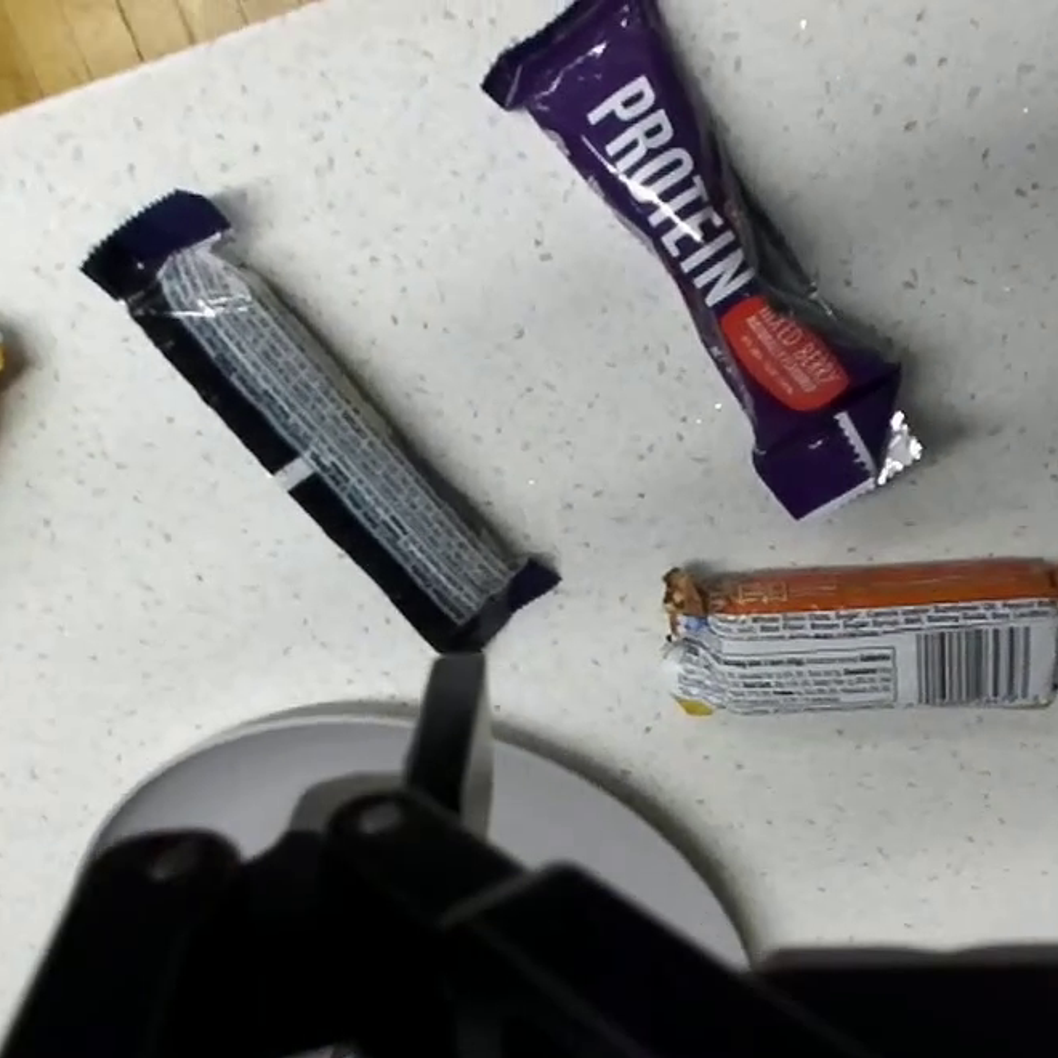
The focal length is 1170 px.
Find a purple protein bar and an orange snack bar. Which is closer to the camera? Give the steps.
Purple protein bar: pixel (702, 241), depth ≈ 28.7 cm
Orange snack bar: pixel (880, 638), depth ≈ 33.9 cm
Compare the depths: 28.7 < 33.9
Answer: purple protein bar
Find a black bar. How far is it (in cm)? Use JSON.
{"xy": [334, 433], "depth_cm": 33.6}
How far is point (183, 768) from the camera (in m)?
0.408
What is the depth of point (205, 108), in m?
0.318
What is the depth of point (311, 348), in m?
0.332
